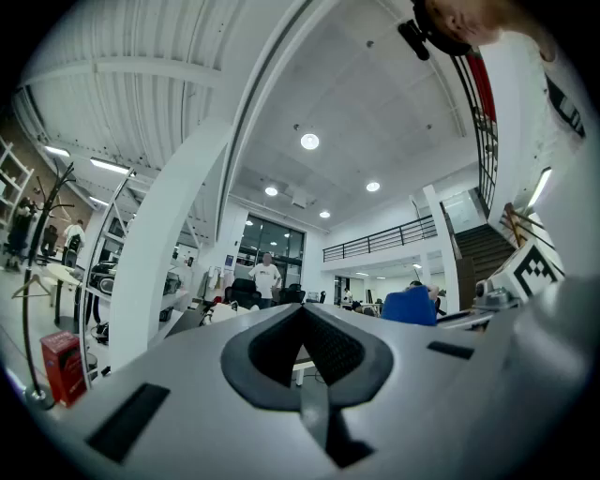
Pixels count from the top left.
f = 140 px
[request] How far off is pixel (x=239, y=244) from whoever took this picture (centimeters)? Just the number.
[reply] 597.3
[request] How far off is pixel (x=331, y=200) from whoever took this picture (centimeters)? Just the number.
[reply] 713.7
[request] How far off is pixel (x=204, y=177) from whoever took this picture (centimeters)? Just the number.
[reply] 98.8
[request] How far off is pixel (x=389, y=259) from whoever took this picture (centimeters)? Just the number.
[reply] 488.0
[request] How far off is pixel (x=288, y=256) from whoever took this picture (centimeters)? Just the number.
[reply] 741.1
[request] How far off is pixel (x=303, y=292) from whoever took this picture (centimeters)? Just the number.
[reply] 289.4
